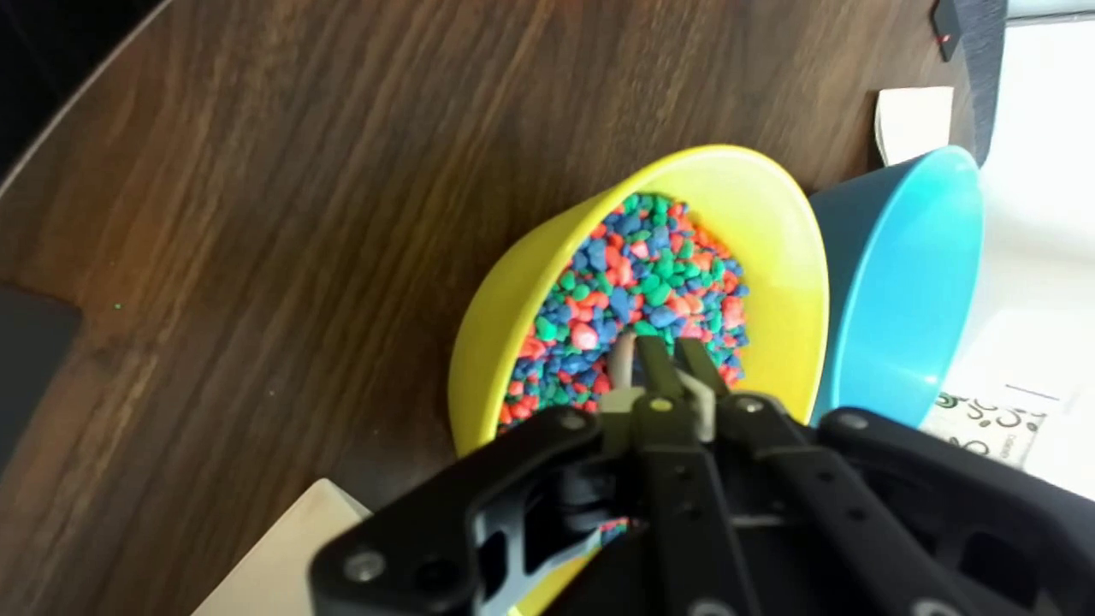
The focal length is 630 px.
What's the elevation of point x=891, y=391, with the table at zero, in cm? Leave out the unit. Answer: 4.7
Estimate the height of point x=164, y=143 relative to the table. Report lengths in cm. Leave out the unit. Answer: 0.0
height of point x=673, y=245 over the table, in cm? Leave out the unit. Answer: 4.0
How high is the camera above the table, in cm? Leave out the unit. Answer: 18.1
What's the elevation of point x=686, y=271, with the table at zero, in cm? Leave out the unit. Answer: 4.3
